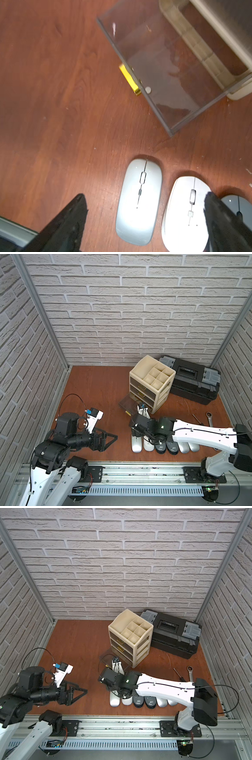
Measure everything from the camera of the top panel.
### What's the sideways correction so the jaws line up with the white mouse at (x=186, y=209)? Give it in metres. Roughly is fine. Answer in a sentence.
The left/right displacement of the white mouse at (x=186, y=209) relative to the tool tip is 0.05 metres right.

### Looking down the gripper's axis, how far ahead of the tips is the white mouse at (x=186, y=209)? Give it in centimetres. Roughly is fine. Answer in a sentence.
The remaining forward travel before the fingers are even with the white mouse at (x=186, y=209) is 7 centimetres.

